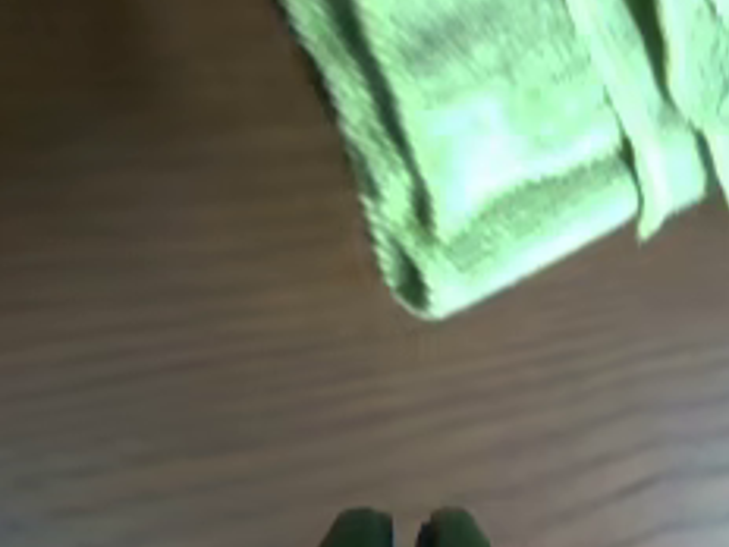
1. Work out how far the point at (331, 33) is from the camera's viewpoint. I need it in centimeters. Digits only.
15.3
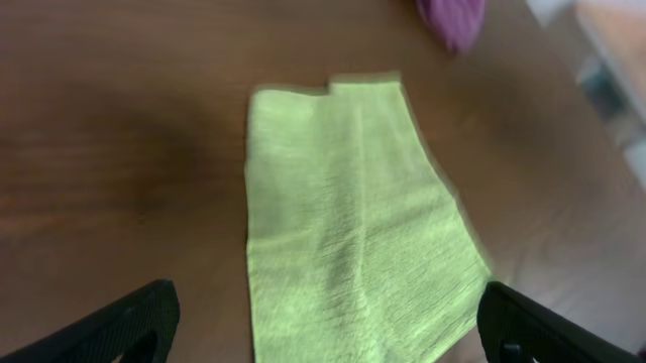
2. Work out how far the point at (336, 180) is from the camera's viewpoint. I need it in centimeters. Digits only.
33.5
